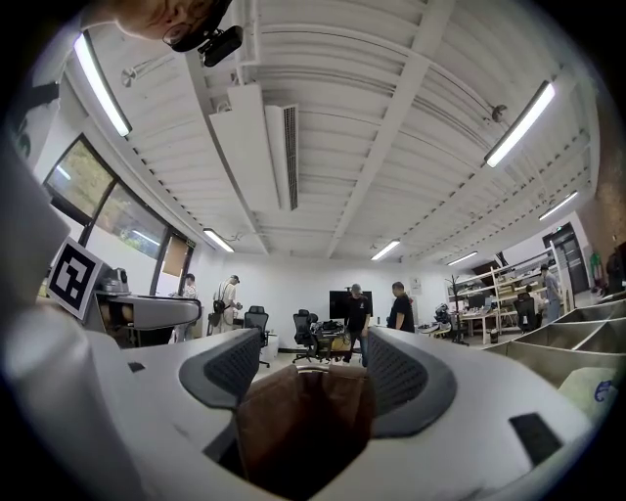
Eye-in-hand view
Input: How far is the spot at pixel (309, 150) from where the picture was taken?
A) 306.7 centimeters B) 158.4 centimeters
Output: B)
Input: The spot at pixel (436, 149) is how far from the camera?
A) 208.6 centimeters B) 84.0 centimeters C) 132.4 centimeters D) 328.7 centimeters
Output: C)
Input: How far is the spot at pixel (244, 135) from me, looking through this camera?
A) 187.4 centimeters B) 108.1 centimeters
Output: B)
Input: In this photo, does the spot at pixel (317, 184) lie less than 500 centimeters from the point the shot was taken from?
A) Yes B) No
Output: A)
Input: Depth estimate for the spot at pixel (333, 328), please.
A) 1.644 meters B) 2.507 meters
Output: B)
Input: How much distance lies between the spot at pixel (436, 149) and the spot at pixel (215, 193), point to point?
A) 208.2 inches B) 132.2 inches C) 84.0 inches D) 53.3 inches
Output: B)
